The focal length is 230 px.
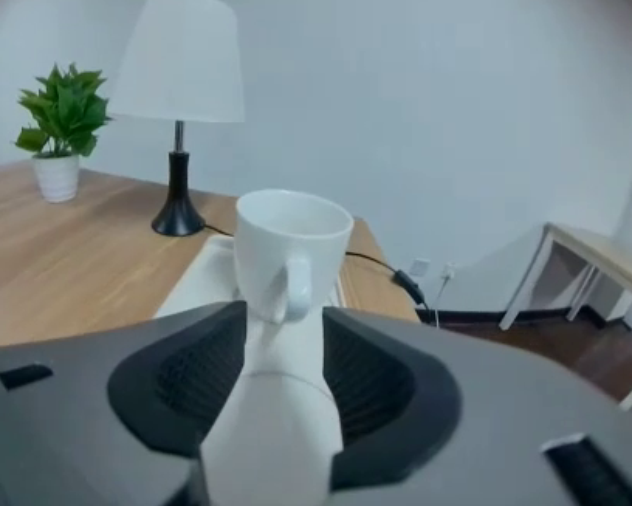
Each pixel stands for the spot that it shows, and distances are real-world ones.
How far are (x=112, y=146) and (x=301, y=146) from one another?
92.5cm

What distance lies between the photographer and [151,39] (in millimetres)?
162

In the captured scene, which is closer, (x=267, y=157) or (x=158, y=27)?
(x=158, y=27)

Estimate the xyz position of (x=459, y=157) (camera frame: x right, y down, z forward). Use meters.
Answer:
(0.627, -0.376, 0.878)

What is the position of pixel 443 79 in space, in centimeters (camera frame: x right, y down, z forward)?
(53.9, -65.0, 71.7)

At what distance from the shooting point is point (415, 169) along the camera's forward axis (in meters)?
0.902

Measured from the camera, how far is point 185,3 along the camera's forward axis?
15.1 cm

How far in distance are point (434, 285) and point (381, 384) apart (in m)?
1.275

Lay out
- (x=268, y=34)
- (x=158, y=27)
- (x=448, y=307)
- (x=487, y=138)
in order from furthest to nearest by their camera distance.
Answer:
(x=448, y=307) → (x=487, y=138) → (x=268, y=34) → (x=158, y=27)

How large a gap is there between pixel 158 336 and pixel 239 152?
91.8 centimetres

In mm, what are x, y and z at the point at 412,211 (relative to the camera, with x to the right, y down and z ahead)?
(426, -169, 992)

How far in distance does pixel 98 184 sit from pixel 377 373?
71.3 centimetres

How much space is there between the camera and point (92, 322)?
0.182m

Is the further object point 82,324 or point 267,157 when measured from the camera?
point 267,157

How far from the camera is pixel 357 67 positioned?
69.5 cm

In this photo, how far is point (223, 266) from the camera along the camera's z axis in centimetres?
32.0

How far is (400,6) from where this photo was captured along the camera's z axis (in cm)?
56.8

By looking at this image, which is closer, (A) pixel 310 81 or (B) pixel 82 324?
(B) pixel 82 324

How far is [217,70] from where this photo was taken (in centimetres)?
21.1

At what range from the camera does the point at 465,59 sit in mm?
670

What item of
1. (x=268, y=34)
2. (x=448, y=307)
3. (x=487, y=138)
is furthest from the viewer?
(x=448, y=307)

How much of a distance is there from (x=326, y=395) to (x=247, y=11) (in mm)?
1117

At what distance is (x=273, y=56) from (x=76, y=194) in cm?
80.1
